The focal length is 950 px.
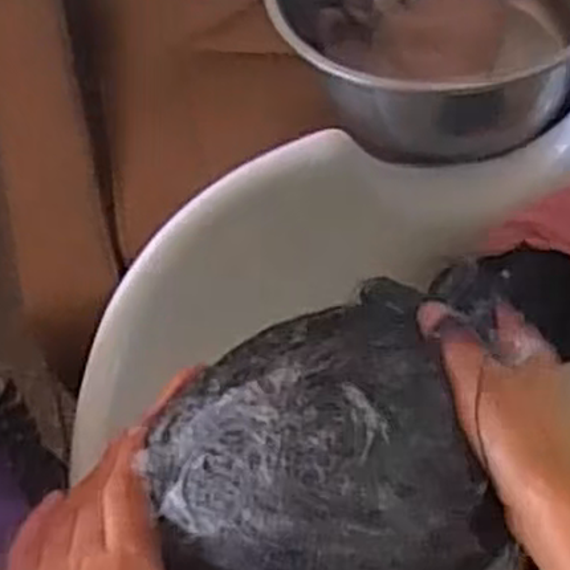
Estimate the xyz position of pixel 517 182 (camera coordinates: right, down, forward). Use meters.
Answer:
(0.169, -0.075, 0.683)

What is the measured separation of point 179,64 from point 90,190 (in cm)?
16.6

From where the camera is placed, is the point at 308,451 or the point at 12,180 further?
the point at 12,180

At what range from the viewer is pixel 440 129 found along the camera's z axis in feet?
2.286

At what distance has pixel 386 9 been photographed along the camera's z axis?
698mm

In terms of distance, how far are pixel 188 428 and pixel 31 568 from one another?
90mm

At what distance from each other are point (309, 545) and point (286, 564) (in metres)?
0.012

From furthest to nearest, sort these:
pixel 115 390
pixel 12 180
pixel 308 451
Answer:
1. pixel 12 180
2. pixel 115 390
3. pixel 308 451

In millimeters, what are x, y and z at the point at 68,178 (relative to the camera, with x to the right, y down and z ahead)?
(-165, -81, 760)

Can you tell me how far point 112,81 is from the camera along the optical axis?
0.860m

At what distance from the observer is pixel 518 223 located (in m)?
0.697

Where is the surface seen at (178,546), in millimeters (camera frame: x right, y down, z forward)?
(-44, 109, 398)

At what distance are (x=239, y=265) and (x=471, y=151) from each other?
0.217 m

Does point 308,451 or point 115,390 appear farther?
point 115,390

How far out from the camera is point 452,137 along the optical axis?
696mm

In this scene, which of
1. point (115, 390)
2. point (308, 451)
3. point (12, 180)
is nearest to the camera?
point (308, 451)

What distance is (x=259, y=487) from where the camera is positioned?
0.380 m

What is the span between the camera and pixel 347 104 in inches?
27.79

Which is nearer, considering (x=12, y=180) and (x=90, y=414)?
(x=90, y=414)

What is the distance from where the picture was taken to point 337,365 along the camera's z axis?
1.314 feet

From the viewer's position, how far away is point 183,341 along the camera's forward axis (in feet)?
1.911

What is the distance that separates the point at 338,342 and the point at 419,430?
5.2 cm

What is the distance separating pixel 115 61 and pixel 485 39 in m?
0.346
